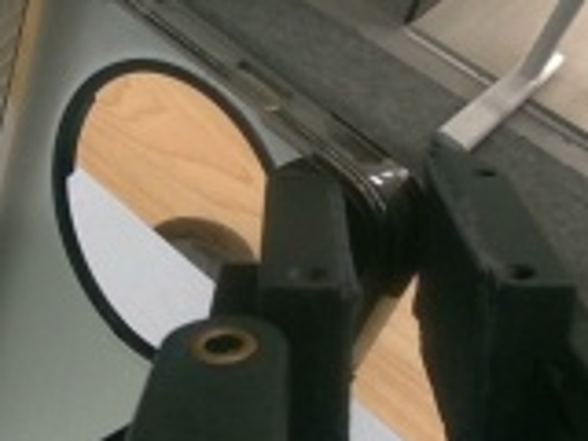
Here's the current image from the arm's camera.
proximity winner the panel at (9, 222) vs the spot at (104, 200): the panel at (9, 222)
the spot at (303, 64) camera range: 1500 mm
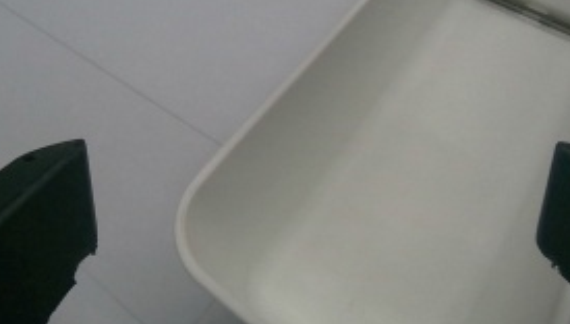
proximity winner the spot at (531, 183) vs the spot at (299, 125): the spot at (299, 125)
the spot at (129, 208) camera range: 235 mm
